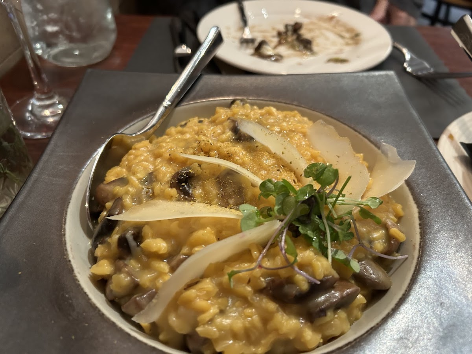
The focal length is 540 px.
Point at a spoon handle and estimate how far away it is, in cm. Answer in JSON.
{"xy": [185, 80], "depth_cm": 36.0}
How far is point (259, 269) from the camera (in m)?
0.24
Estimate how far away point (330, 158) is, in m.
0.30
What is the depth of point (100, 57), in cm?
48.1
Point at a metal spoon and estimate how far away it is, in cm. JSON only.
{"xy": [126, 139], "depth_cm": 32.5}
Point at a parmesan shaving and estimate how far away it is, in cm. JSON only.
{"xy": [202, 264], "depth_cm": 24.6}
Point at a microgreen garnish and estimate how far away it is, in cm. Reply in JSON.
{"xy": [309, 219], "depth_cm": 25.8}
